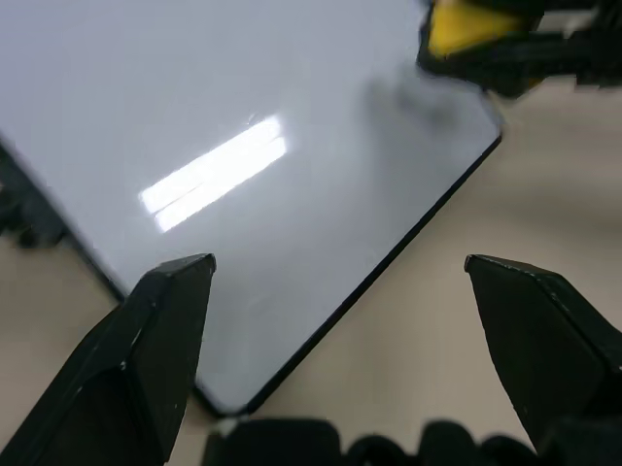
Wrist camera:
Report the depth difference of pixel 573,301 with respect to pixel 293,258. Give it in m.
-0.100 meters
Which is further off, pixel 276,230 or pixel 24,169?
pixel 276,230
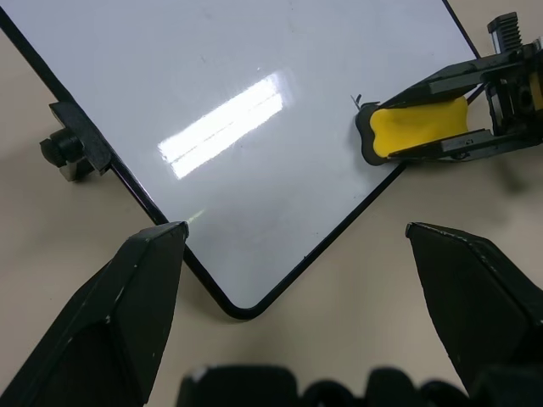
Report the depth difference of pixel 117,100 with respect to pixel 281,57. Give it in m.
-0.040 meters
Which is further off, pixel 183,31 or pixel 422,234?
pixel 183,31
